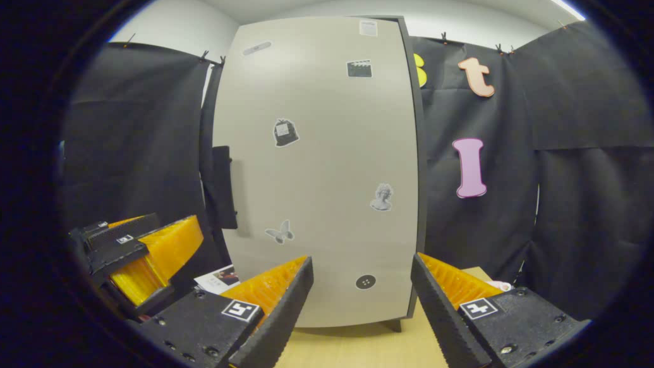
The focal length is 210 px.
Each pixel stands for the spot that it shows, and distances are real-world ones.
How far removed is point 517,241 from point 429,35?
147.9 centimetres

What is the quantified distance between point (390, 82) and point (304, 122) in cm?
17.3

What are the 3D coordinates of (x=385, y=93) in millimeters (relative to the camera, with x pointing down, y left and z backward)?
(-175, -95, -305)

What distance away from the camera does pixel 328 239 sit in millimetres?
316

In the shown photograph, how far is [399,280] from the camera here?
335 mm

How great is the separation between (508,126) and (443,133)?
0.397 m

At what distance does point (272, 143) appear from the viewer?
0.296 metres

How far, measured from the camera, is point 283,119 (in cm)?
29.4

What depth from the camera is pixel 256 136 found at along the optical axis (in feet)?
0.958

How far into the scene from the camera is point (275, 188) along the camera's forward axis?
0.301 metres

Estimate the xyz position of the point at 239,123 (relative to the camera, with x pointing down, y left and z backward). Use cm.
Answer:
(-10.5, 14.1, -28.6)

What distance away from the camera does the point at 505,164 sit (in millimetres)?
705

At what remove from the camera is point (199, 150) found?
3.489ft

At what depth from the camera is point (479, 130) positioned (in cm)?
75.8

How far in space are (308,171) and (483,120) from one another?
0.974 metres

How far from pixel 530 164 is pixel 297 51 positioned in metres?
1.147

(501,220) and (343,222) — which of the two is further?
(501,220)

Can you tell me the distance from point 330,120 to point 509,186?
969 millimetres

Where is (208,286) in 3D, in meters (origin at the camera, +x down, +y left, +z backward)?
(0.441, 0.478, -0.590)
